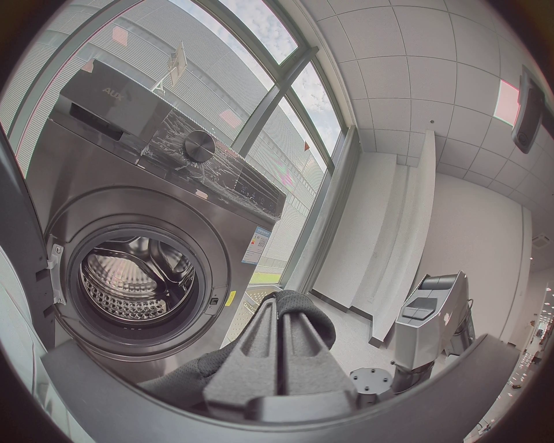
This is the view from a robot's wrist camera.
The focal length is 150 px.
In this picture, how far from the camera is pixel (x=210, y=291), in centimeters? It's about 35.4 centimeters away.
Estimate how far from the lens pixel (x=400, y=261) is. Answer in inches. 73.8 inches from the camera.
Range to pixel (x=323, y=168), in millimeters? It's about 2104 millimeters away.
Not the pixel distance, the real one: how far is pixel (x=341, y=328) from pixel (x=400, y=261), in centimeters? Roughly 143.0 centimeters in a straight line.
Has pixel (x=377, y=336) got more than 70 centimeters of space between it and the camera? Yep.
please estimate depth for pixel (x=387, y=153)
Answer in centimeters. Pixel (x=387, y=153) sits about 227.0 centimeters away.
